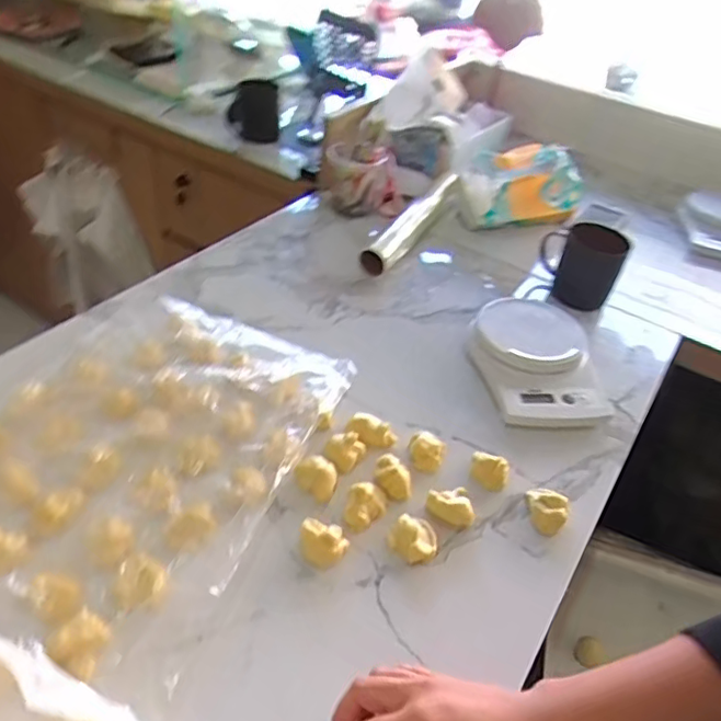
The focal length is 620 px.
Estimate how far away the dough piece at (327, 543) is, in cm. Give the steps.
Endpoints: (319, 520), (319, 568)
True size ≈ 4.0 cm
Size in pixels = 568 - 520 = 48 px
Depth = focal length · true size / size in pixels = 620 · 4.0 / 48 = 51.7 cm
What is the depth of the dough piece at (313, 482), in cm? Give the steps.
Endpoints: (297, 465), (334, 492)
True size ≈ 4.3 cm
Size in pixels = √((334 - 297)² + (492 - 465)²) = 46 px
Depth = focal length · true size / size in pixels = 620 · 4.3 / 46 = 58.0 cm
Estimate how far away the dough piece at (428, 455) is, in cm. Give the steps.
Endpoints: (426, 431), (426, 473)
True size ≈ 4.2 cm
Size in pixels = 473 - 431 = 42 px
Depth = focal length · true size / size in pixels = 620 · 4.2 / 42 = 62.0 cm
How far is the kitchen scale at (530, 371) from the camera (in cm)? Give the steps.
Endpoints: (475, 316), (612, 414)
True size ≈ 19.7 cm
Size in pixels = √((612 - 475)² + (414 - 316)²) = 168 px
Depth = focal length · true size / size in pixels = 620 · 19.7 / 168 = 72.7 cm
